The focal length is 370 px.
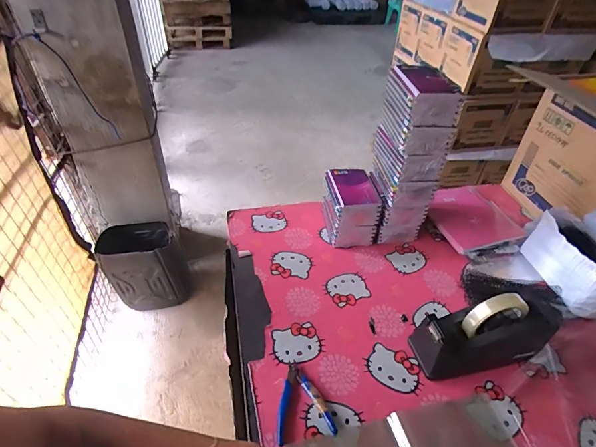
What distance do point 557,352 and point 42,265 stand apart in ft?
4.515

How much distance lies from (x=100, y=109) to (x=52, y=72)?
6.89 inches

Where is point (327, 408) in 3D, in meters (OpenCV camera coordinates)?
(0.044, 0.272, 0.549)

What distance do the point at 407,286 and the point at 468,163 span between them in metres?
1.835

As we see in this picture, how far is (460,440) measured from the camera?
0.533m

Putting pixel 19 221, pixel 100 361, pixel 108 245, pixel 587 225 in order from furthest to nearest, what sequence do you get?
pixel 108 245 → pixel 100 361 → pixel 19 221 → pixel 587 225

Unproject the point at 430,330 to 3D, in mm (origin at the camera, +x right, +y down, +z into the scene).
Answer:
(203, 165, 573)

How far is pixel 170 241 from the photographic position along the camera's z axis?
1650 mm

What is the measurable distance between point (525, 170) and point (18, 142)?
1444 millimetres

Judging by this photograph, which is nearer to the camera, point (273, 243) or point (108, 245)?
point (273, 243)

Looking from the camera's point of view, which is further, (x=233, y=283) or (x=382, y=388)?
(x=233, y=283)

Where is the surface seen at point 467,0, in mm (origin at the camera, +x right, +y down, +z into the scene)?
(887, -1161, 1948)

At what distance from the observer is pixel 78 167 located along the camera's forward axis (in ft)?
4.984

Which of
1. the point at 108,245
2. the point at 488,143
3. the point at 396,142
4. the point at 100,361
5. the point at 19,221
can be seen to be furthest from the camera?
the point at 488,143

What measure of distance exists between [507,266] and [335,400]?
20.21 inches

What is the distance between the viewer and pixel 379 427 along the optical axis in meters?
0.539

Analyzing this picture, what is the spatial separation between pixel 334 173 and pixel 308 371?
0.424 meters

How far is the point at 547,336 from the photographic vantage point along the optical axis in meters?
0.584

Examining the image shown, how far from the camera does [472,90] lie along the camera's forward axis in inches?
80.10

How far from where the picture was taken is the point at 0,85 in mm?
1071

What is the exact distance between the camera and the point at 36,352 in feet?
3.586

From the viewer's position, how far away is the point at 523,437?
53.8 centimetres

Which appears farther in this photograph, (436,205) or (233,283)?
(436,205)
